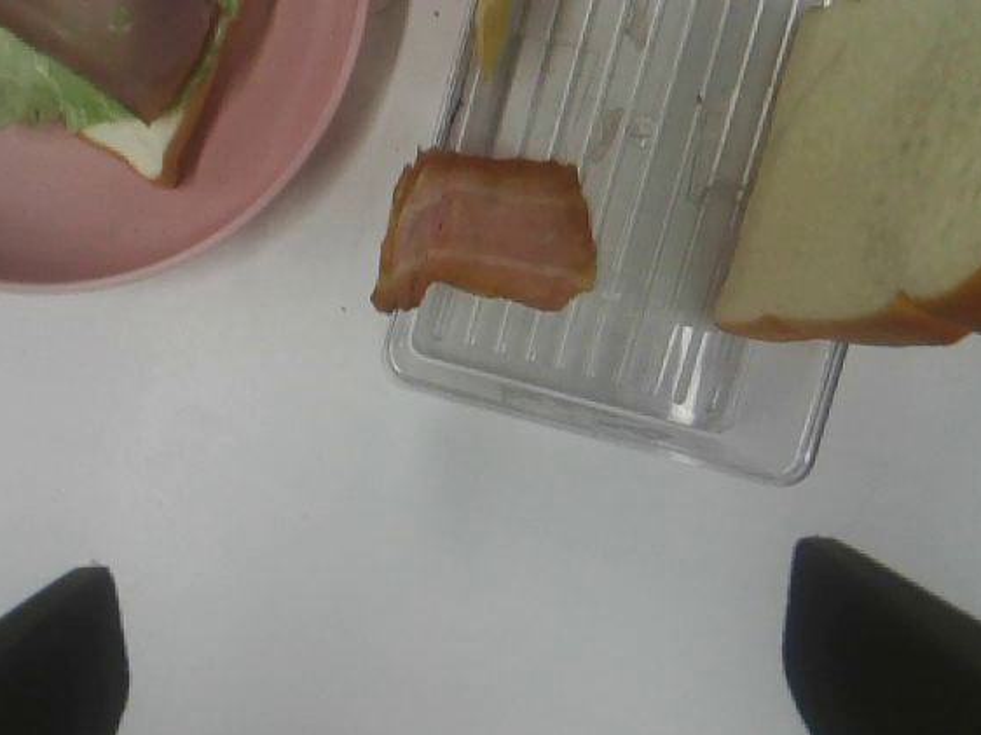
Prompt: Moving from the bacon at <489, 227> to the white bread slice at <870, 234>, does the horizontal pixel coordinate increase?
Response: Yes

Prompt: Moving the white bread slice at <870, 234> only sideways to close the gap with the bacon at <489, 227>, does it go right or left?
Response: Left

